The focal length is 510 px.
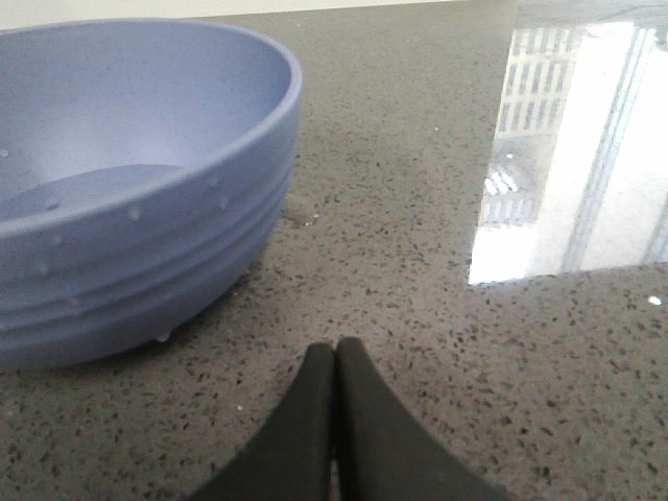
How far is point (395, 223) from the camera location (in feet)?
0.713

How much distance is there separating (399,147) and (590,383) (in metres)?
0.158

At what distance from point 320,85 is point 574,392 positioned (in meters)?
0.264

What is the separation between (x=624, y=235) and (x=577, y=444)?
0.105 metres

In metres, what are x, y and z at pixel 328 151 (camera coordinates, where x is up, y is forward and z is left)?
(0.047, 0.271, 0.005)

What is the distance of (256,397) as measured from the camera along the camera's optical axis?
0.149 meters

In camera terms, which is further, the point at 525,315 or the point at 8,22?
the point at 8,22

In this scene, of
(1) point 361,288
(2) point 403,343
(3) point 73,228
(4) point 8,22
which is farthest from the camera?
(4) point 8,22

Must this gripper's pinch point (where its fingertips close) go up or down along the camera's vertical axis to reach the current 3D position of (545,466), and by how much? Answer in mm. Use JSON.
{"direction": "down", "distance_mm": 26}

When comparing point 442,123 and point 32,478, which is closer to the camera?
point 32,478

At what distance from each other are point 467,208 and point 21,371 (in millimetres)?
177

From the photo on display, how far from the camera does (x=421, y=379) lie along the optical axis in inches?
6.03

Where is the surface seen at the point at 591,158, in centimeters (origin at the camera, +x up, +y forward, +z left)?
(4.1, 26.0, -12.8)

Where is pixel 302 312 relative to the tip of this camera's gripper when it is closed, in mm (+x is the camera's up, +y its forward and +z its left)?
(7, 59, 13)

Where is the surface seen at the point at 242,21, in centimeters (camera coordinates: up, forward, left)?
(20.5, 48.3, 9.0)

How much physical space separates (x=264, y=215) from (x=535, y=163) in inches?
6.64

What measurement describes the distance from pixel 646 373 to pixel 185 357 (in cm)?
14.0

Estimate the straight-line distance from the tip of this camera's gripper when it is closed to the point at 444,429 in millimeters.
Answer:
41

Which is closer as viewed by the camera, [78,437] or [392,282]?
[78,437]

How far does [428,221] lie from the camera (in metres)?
0.218

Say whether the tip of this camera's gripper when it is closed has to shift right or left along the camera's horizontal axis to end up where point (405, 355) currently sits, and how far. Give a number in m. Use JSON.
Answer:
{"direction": "right", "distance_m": 0.020}

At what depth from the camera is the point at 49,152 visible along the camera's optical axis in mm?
215

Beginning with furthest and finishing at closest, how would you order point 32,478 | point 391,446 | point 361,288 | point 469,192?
point 469,192, point 361,288, point 32,478, point 391,446

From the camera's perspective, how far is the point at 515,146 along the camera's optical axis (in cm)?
27.1

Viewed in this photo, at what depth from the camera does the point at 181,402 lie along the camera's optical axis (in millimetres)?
148

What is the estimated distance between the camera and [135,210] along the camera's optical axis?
0.099 metres

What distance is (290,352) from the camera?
162 mm
